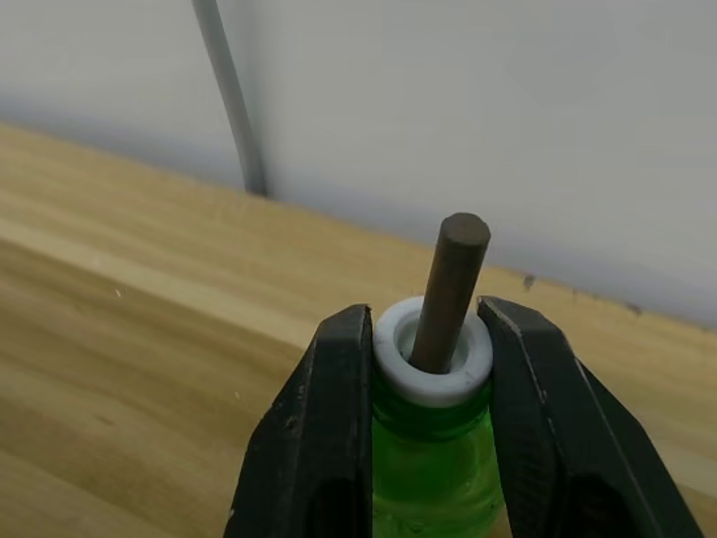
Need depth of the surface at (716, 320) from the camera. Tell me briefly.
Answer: 167 mm.
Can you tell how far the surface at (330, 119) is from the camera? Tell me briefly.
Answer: Roughly 183 mm from the viewpoint.
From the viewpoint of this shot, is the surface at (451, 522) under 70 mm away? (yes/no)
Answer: No
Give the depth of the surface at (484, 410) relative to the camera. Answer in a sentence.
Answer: I'd estimate 86 mm.
